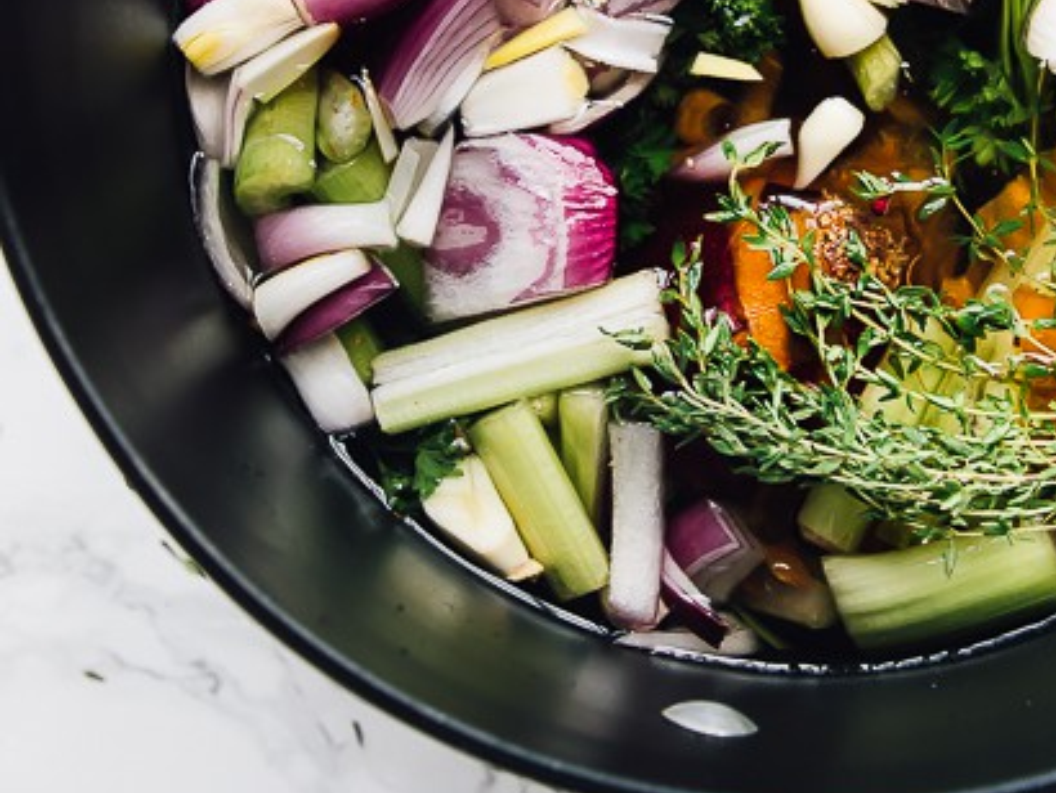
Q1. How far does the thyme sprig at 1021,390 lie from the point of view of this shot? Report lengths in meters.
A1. 0.588 m

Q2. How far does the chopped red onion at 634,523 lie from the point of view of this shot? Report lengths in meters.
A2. 0.613 m

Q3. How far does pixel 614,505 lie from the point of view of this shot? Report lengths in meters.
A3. 0.614 m

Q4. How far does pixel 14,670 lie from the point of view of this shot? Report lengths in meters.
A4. 0.635 m

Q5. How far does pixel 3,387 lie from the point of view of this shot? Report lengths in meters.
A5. 0.631 m

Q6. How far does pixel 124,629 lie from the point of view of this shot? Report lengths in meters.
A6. 0.634 m

